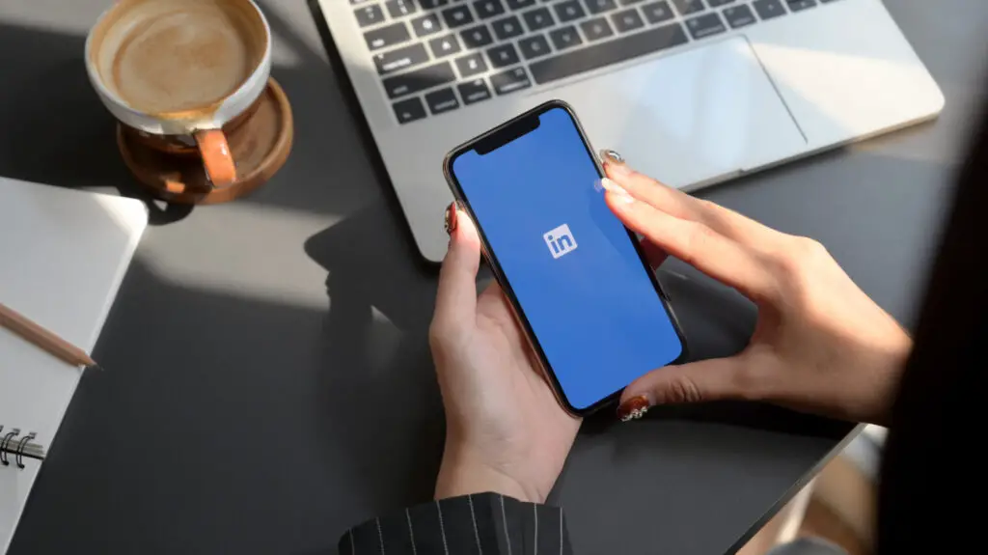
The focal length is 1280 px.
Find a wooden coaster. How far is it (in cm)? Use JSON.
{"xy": [245, 148], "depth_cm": 71.1}
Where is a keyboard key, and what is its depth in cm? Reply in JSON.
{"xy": [608, 53], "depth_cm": 74.2}
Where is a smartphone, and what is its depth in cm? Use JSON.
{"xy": [565, 255], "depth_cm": 67.3}
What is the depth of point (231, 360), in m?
0.674
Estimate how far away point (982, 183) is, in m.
0.430
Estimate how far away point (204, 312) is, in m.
0.685
